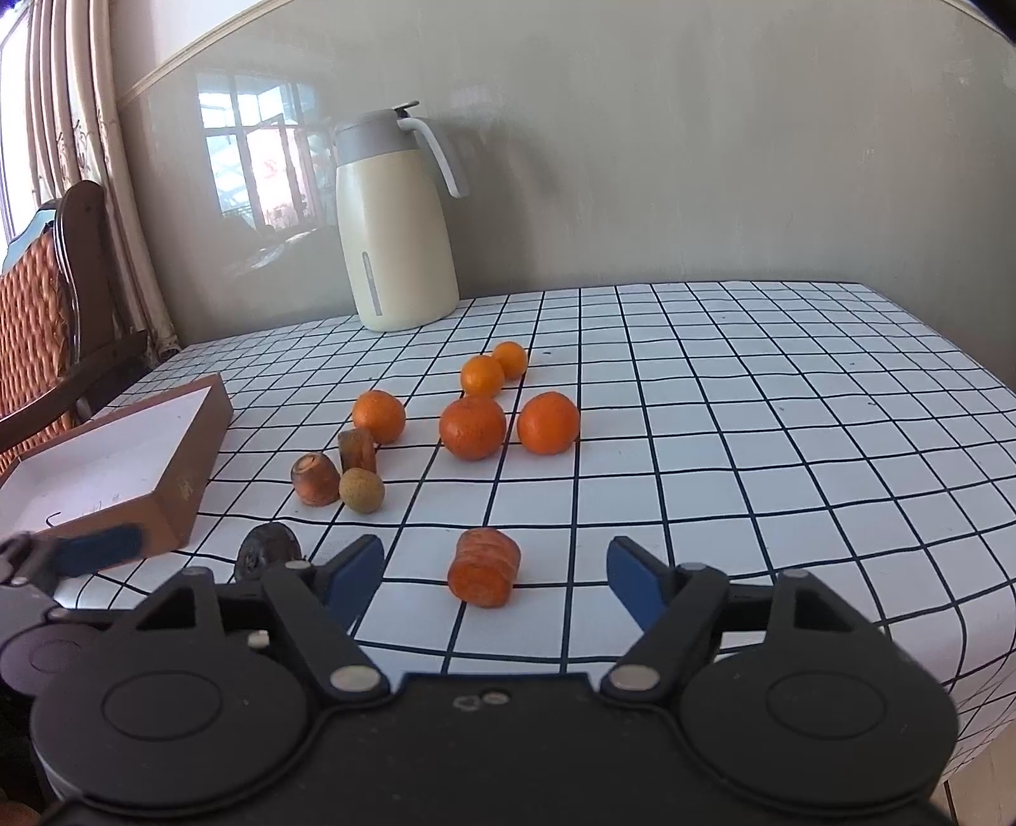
What would you say the width of the bright orange carrot stub near (484, 566) is? I need it in centimetres. Round it. Just the number. 3
Is it the small tan round fruit near (361, 488) or the bright orange carrot stub near (484, 566) that's farther from the camera? small tan round fruit
what's the real distance the small tan round fruit near (361, 488) to the bright orange carrot stub near (484, 566)
I need it in centimetres. Round it. Just the number. 10
